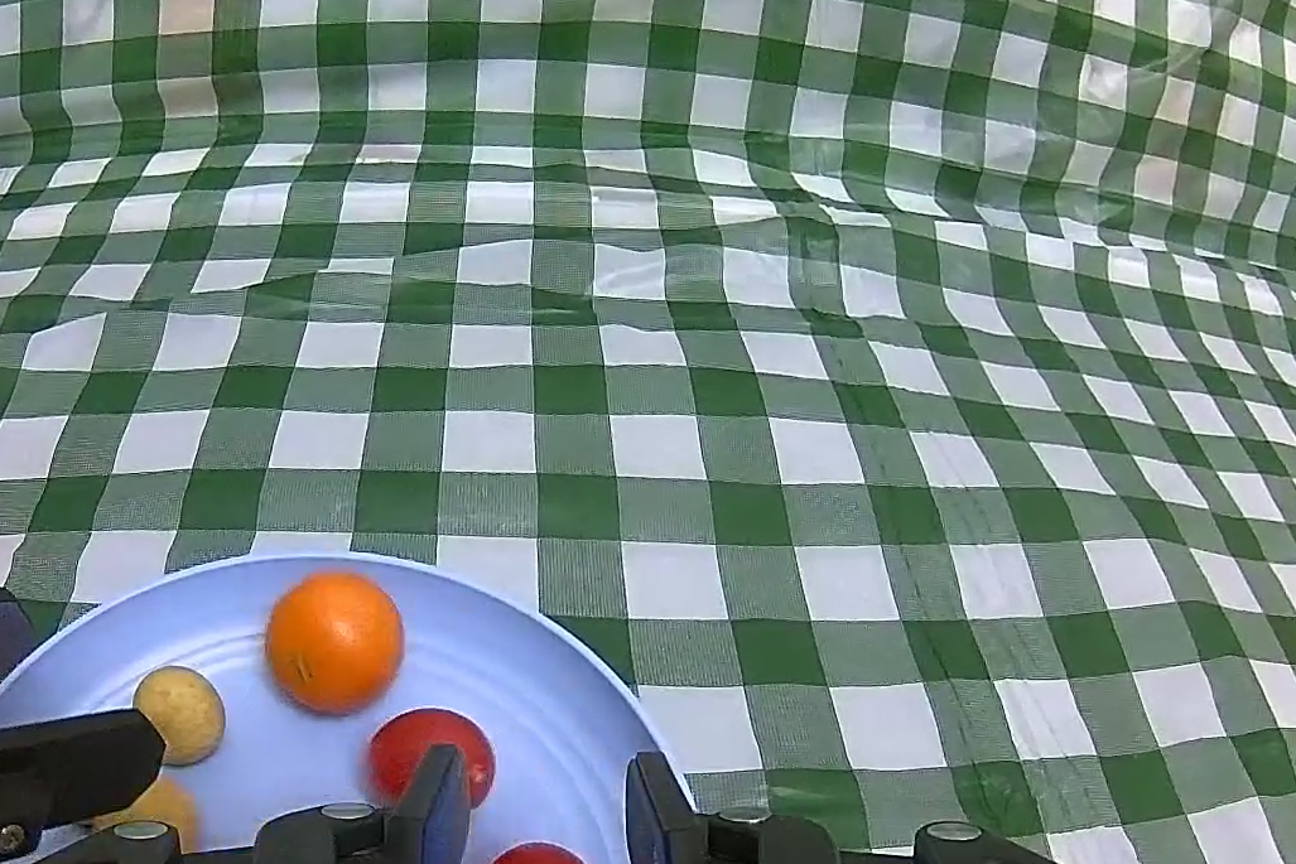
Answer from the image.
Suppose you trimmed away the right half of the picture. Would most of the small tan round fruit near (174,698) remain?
yes
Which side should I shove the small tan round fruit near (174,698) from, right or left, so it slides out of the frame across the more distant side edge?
left
